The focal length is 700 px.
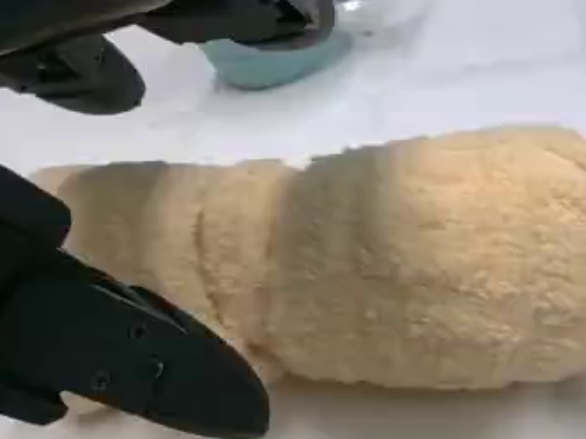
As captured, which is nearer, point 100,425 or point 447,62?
point 100,425

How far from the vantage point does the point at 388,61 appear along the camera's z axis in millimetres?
328

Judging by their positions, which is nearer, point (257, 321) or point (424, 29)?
point (257, 321)

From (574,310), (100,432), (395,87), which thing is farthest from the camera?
(395,87)

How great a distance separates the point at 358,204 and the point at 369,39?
206mm

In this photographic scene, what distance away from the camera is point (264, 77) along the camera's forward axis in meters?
0.341

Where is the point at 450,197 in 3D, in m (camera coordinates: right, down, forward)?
(0.034, -0.005, 0.157)

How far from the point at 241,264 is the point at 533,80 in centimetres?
15.9

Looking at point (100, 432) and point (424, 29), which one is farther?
point (424, 29)

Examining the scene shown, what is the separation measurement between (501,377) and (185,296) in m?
0.078

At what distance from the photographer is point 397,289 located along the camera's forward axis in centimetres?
16.0

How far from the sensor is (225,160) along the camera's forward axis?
0.307 metres

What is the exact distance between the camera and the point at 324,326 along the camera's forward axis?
17.1cm

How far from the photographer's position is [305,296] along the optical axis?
171mm

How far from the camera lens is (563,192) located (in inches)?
5.96

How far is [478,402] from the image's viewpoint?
7.17 inches

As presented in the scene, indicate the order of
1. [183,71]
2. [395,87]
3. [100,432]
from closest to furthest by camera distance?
[100,432] → [395,87] → [183,71]

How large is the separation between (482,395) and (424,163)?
6.2 centimetres

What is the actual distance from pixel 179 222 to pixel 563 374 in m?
0.097

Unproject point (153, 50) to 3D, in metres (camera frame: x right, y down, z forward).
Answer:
(-0.091, -0.110, 0.442)

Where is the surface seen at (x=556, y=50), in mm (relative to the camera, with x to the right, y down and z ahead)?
(104, -68, 289)

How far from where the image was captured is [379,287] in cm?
16.2

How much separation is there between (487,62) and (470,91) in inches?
0.83
